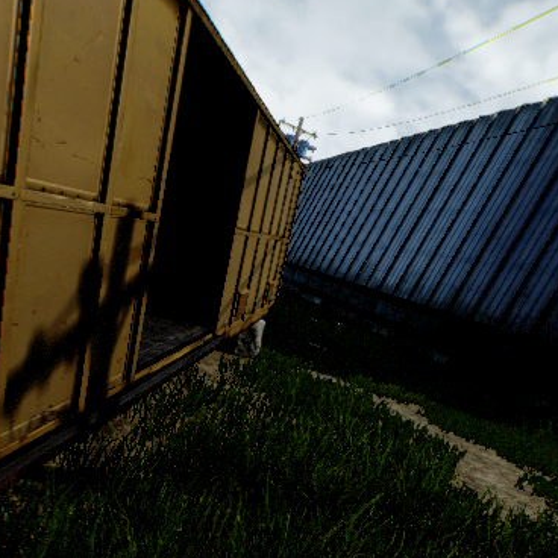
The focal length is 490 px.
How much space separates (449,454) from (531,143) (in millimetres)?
16559

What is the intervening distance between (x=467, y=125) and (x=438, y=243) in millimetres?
7426

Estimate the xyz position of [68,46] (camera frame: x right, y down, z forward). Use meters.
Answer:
(-1.10, -1.19, 2.80)

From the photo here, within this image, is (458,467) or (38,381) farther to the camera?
(458,467)

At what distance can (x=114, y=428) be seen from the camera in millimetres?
5046

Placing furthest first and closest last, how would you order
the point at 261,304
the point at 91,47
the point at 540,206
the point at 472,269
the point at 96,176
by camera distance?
the point at 472,269
the point at 540,206
the point at 261,304
the point at 96,176
the point at 91,47

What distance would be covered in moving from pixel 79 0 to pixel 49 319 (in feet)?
5.73

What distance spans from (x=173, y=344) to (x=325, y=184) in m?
36.4

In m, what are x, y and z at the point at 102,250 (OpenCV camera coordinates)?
(-1.19, -0.16, 3.40)

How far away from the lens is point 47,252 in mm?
2907

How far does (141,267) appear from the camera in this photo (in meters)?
4.16

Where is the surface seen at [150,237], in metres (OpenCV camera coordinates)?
(-1.05, -0.31, 4.16)

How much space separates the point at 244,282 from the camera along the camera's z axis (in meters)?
8.21

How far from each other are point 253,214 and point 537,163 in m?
15.8

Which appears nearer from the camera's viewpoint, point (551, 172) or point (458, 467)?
point (458, 467)

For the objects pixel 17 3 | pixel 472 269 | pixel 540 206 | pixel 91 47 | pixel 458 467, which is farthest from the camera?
pixel 472 269

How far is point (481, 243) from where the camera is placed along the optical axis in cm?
1936

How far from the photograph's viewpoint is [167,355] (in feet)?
17.2

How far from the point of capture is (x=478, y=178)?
21849 millimetres

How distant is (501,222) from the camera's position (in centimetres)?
1901

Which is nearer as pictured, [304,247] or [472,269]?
[472,269]

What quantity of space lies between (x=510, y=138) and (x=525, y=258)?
7107 millimetres

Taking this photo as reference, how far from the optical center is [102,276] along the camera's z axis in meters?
3.47
